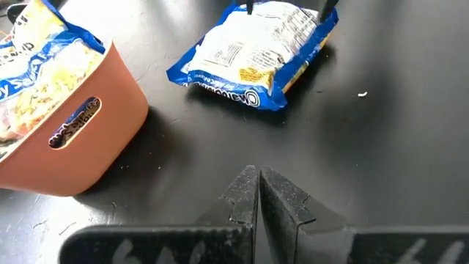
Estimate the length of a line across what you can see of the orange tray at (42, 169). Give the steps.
True size ≈ 12.1 cm
Edges: (29, 190), (134, 79)
Size in pixels = sqrt((134 - 29)^2 + (190 - 79)^2) = 153 px
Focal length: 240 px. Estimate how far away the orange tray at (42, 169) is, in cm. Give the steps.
Depth = focal length * true size / size in pixels = 240 * 12.1 / 153 = 19.0 cm
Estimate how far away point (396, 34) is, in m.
0.208
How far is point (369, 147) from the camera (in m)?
0.164
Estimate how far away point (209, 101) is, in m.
0.234
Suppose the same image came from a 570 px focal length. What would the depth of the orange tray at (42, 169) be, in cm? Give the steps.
Depth = focal length * true size / size in pixels = 570 * 12.1 / 153 = 45.1 cm
